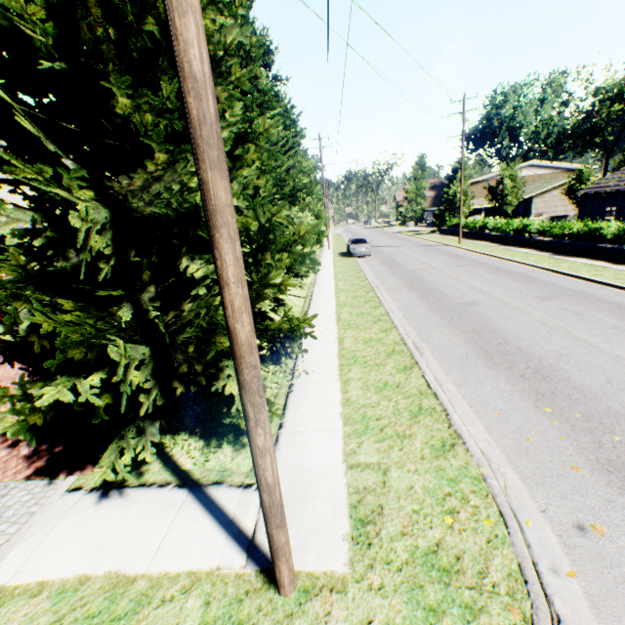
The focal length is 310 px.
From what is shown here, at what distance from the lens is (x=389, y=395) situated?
21.4 ft

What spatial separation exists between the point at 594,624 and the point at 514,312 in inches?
372

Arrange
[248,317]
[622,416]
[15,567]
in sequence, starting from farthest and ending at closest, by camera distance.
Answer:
[622,416] > [15,567] > [248,317]

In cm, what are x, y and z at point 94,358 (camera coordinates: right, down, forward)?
(-240, 51, 344)

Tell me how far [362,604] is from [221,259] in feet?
11.7

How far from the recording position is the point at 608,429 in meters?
5.11

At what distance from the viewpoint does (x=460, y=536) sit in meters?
3.61

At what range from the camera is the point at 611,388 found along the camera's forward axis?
612 centimetres

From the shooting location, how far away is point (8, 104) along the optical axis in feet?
11.1

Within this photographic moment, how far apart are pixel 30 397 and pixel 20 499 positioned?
2.71m

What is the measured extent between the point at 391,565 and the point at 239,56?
436 inches

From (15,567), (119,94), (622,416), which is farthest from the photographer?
(622,416)

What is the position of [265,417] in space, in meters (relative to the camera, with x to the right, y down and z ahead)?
(-0.40, 0.89, 2.65)

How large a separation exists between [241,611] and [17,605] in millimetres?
2521

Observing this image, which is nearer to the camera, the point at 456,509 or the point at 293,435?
the point at 456,509

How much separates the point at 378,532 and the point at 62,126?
603 cm

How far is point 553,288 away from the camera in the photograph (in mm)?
12875

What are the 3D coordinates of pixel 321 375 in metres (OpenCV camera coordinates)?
(0.23, 1.54, 7.64)

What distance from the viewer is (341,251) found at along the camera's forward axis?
109ft

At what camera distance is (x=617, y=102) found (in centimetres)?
5384

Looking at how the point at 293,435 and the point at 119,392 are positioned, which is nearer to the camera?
the point at 119,392

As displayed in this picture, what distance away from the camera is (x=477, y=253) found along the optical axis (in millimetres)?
23484

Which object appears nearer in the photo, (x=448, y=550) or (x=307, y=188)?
(x=448, y=550)
